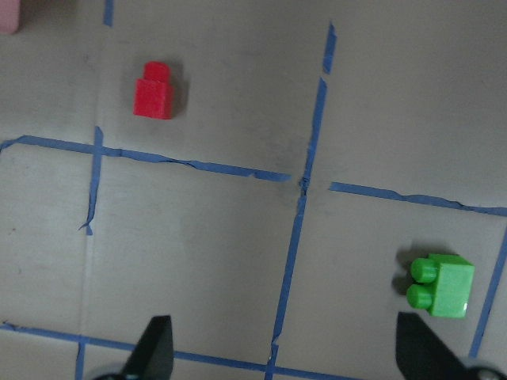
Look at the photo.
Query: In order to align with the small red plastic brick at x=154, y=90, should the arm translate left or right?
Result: left
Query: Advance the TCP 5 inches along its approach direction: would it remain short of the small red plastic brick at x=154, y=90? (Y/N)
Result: Y
